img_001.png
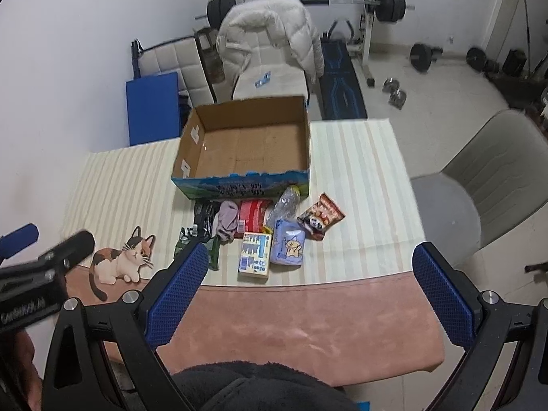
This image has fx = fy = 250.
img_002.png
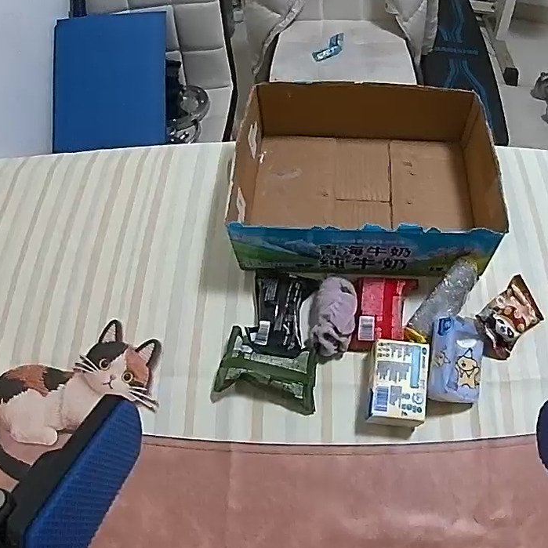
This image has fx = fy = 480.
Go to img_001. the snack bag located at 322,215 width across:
9.3 cm
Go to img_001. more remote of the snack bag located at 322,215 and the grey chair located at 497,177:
the grey chair
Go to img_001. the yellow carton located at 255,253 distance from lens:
50.9 cm
